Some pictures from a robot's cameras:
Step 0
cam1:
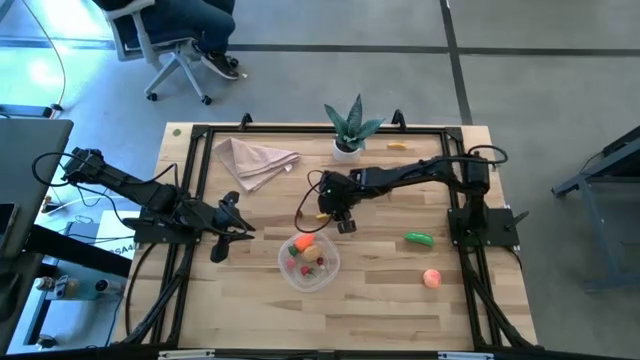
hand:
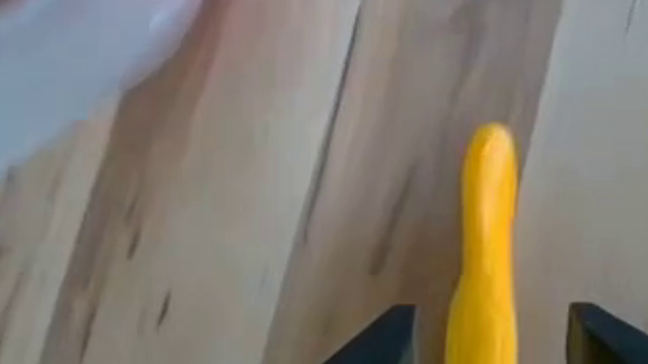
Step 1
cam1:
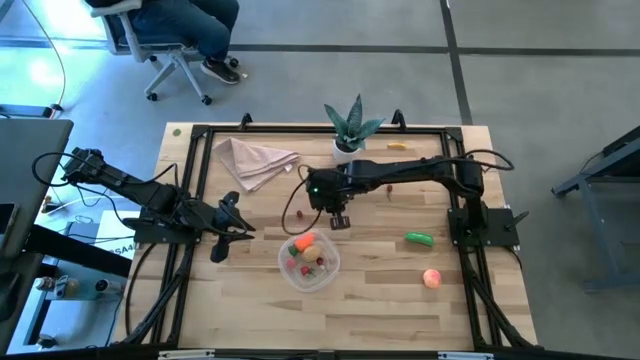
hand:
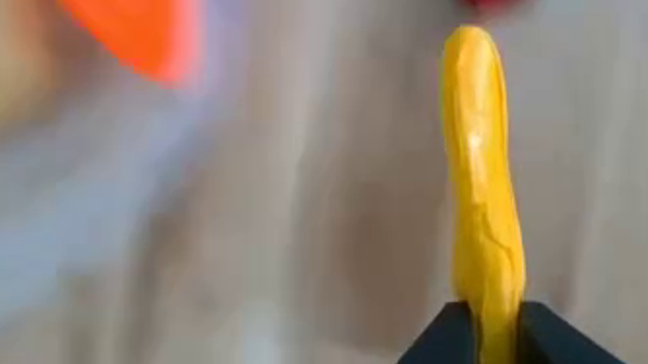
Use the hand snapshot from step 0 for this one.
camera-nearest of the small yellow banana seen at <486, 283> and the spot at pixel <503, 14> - the small yellow banana seen at <486, 283>
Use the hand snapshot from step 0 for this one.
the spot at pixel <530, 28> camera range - 14 cm
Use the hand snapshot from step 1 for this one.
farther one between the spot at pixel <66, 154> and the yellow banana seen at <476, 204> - the spot at pixel <66, 154>
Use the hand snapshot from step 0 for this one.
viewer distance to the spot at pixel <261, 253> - 13 cm
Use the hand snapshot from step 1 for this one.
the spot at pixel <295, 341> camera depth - 19 cm
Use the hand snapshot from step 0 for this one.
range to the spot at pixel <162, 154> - 14 cm
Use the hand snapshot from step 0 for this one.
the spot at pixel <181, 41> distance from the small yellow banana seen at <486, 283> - 8 cm
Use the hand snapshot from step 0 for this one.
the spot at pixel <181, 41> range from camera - 14 cm
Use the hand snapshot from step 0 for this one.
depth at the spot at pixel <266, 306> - 13 cm
